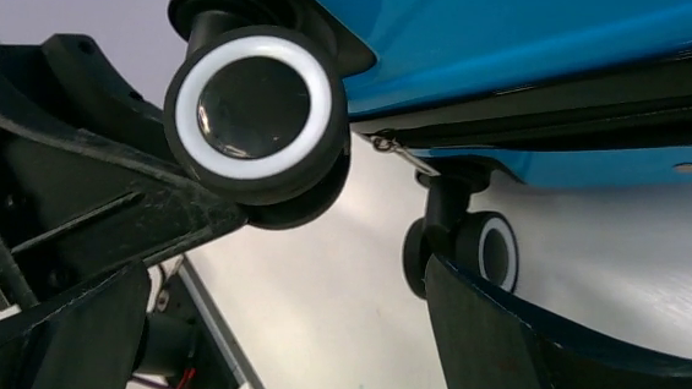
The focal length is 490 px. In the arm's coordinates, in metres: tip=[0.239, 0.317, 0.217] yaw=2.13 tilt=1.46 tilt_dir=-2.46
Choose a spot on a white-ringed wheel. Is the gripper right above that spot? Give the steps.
White-ringed wheel: pixel (257, 116)
Going straight down, the gripper lands at: (548, 359)
Gap right in the picture ≈ 0.024 m, after correcting for the viewing angle (in raw pixels, the point is left of the landing spot)
Gap up in the picture ≈ 0.027 m
Picture right, in the arm's axes = (cos(yaw), sin(yaw)) = (cos(2.13), sin(2.13)) = (-0.531, 0.848)
Picture up, in the arm's axes = (-sin(yaw), cos(yaw)) = (-0.848, -0.531)
Move = gap right · picture right + gap up · picture up = 0.024 · (-0.531, 0.848) + 0.027 · (-0.848, -0.531) = (-0.036, 0.006) m
Goal = tip + move = (0.239, 0.317) + (-0.036, 0.006) = (0.203, 0.323) m
Distance to move = √((-0.036)² + 0.006²) = 0.036 m
Lined up (within 0.02 m)? 0.036 ≥ 0.02, so no
